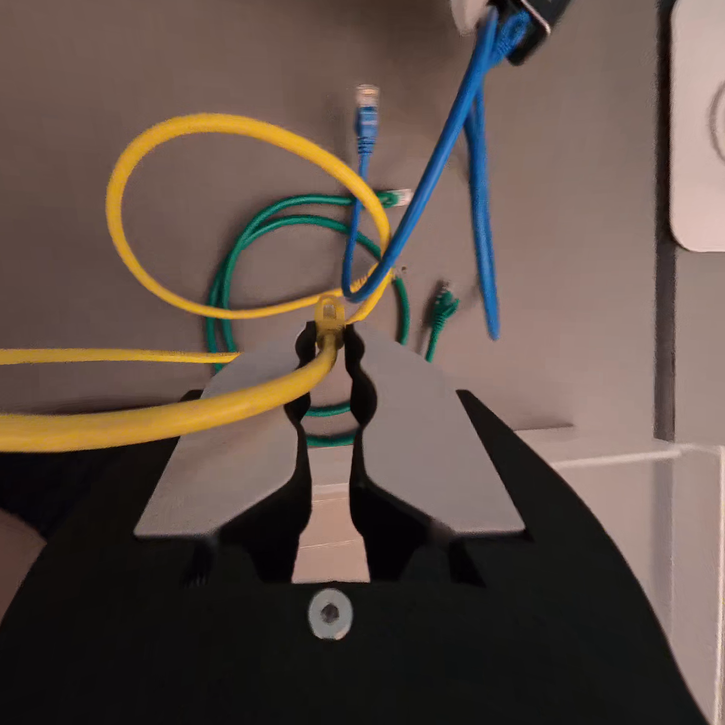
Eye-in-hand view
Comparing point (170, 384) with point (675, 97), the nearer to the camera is point (170, 384).
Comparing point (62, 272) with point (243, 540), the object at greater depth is point (62, 272).
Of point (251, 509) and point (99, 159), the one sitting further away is point (99, 159).
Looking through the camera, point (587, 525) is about 6.9 cm away.
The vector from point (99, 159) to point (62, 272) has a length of 7.8 cm.
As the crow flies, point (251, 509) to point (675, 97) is 48.0 cm.
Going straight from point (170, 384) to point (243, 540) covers 22.6 cm.
